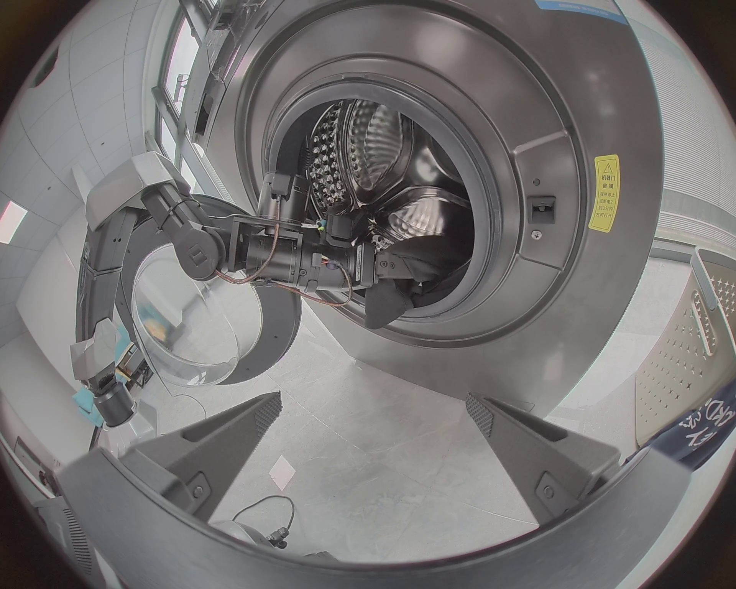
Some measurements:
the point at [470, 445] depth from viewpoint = 35 cm
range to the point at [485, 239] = 16 cm
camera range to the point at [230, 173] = 29 cm
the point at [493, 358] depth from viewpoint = 25 cm
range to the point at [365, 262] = 21 cm
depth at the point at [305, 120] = 18 cm
